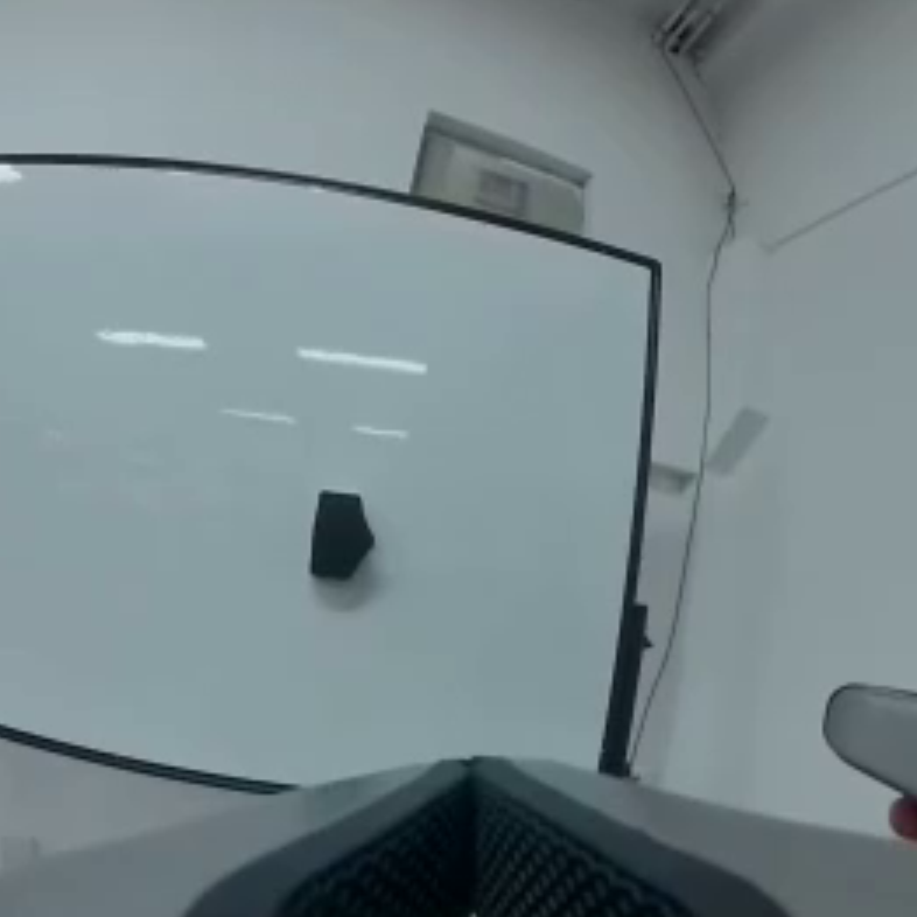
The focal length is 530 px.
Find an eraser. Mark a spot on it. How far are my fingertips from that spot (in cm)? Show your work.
Where the fingertips would meet: at (513, 752), depth ≈ 11.0 cm
Eraser: at (344, 540), depth ≈ 65.6 cm
Forward = object depth - fingertip depth = 65.6 - 11.0 = 54.6 cm
Right of the fingertips ≈ -17.6 cm
Down from the fingertips ≈ -1.4 cm
Distance = √(forward² + right² + down²) = √(54.6² + (-17.6)² + (-1.4)²) = 57.4 cm
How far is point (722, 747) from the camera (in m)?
1.20
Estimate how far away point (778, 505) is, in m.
1.20
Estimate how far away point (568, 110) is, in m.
1.30
